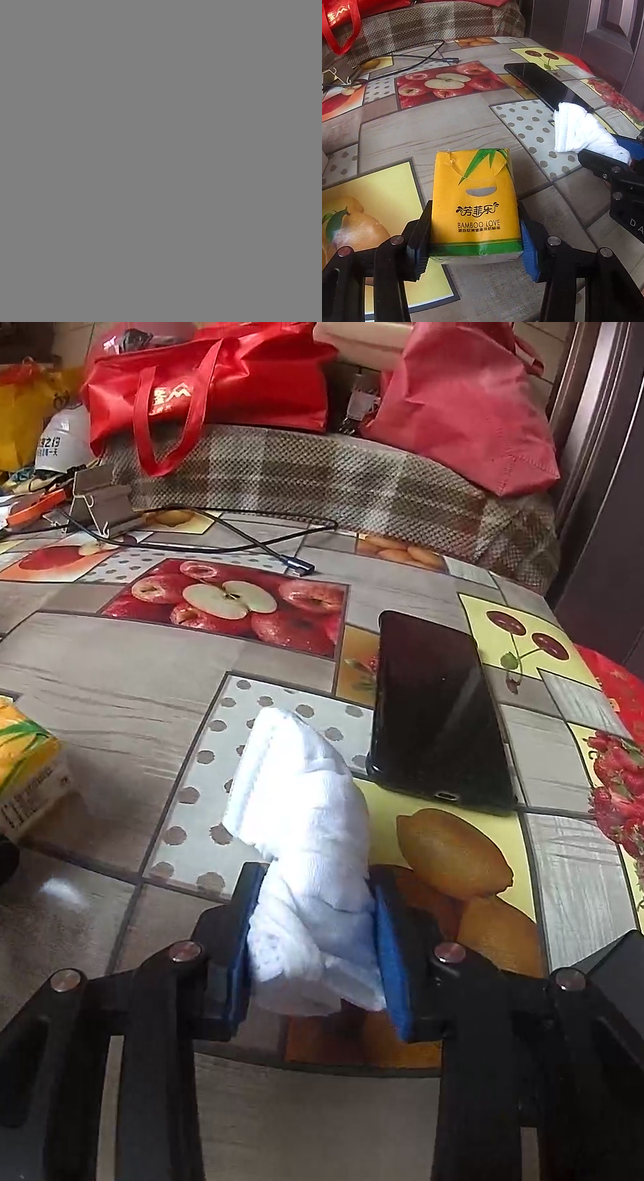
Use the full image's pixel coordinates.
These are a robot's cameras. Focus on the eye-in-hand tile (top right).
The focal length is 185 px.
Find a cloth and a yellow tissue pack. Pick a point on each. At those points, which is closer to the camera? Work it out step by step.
Cloth: at (581, 131), depth ≈ 14.5 cm
Yellow tissue pack: at (475, 206), depth ≈ 9.9 cm
Comparison: 9.9 < 14.5
Closer: yellow tissue pack
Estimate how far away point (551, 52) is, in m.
0.384
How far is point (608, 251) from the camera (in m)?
0.062
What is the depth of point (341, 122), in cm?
20.0
